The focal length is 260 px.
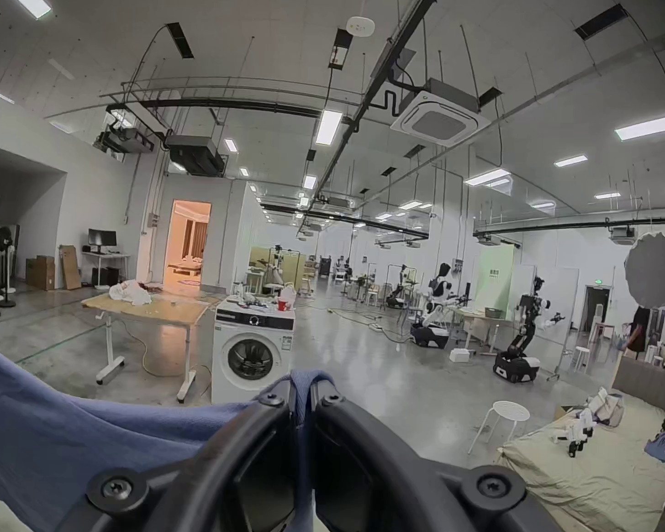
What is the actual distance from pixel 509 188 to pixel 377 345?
766.8 centimetres

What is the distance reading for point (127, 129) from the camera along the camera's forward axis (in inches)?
156.49

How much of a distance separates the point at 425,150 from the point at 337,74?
12.917ft

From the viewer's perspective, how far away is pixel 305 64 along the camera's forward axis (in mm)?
4364

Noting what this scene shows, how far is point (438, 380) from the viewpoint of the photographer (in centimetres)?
304.7

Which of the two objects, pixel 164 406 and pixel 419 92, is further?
pixel 419 92

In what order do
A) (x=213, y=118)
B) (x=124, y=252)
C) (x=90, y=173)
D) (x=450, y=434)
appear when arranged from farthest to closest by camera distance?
(x=213, y=118), (x=124, y=252), (x=90, y=173), (x=450, y=434)

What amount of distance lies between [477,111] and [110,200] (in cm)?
745.2

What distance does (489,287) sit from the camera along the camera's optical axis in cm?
473.6

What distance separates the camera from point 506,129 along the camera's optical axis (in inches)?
203.04

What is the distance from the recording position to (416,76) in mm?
4250

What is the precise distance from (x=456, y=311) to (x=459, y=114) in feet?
11.26

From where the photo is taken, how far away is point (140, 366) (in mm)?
1971

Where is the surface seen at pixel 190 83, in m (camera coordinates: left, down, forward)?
(3.330, -4.496, 4.641)

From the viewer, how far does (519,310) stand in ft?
11.19

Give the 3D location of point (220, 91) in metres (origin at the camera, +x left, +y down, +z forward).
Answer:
(2.662, -4.338, 5.055)

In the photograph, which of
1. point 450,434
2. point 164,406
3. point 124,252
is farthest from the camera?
point 124,252

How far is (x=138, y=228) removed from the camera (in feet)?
17.01

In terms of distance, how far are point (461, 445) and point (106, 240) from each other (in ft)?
22.79

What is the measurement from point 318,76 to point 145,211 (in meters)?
5.23

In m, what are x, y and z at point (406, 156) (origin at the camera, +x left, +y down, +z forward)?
(-2.548, -3.670, 8.096)

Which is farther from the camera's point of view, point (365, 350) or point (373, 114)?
point (373, 114)

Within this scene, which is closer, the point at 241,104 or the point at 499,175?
the point at 241,104
